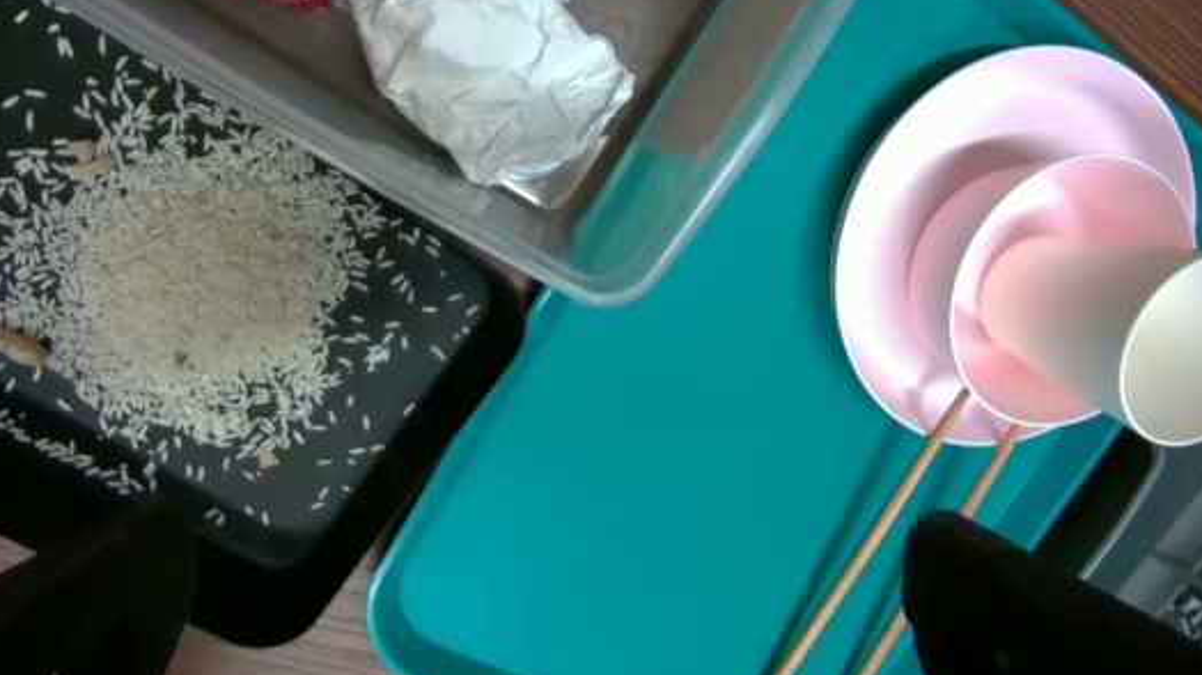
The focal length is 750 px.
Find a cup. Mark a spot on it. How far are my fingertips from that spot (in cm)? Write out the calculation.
Where the fingertips would meet: at (546, 539), depth ≈ 9.5 cm
Cup: at (1143, 322), depth ≈ 26.9 cm
Ahead = object depth - fingertip depth = 26.9 - 9.5 = 17.4 cm
Right of the fingertips ≈ 21.7 cm
Down from the fingertips ≈ -1.7 cm
Straight-line distance = √(ahead² + right² + down²) = √(17.4² + 21.7² + (-1.7)²) = 27.9 cm
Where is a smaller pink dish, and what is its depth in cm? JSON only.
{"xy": [1104, 200], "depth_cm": 32.9}
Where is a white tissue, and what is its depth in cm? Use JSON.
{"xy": [492, 70], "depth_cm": 25.5}
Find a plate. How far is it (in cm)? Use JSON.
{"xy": [1042, 102], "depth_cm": 32.8}
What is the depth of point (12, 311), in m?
0.288
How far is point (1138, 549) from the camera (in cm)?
35.8
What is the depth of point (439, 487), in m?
0.332
